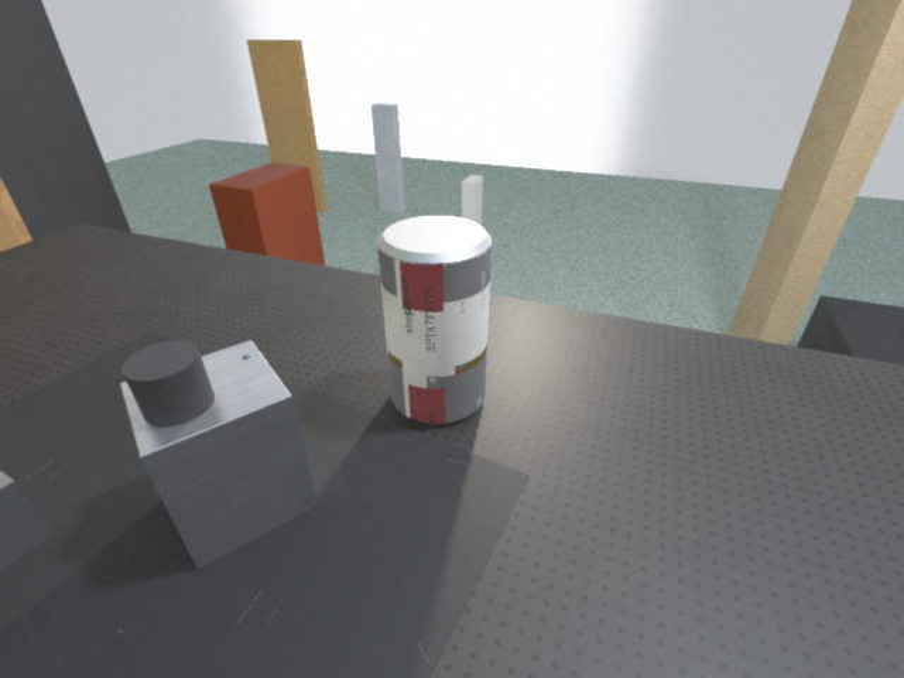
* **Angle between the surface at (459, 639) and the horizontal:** 1°
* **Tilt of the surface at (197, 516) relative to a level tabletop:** 90°
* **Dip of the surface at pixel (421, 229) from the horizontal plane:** 0°
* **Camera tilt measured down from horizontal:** 33°
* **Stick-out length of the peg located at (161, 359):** 0.025 m
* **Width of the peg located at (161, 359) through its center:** 0.029 m
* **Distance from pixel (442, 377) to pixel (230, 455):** 0.124 m
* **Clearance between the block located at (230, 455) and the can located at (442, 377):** 0.074 m
